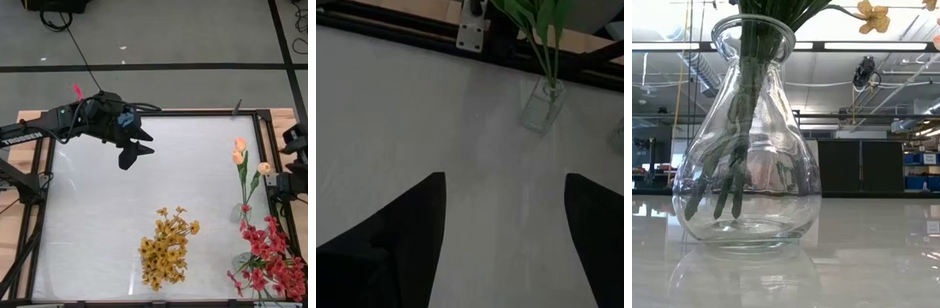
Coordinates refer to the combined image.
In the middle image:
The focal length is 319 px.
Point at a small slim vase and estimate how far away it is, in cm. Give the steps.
Position in the image: (541, 107)
Opposite edges: (530, 97), (559, 112)
Size in the image = √((559 - 530)² + (112 - 97)²) = 33 px
Physical size ≈ 5.4 cm
Depth = focal length × physical size / size in the image = 319 × 5.4 / 33 = 52.2 cm
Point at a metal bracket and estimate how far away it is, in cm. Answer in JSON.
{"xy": [473, 23], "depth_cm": 65.4}
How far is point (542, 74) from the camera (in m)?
0.644
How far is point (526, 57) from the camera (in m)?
0.632
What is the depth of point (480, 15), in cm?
67.5
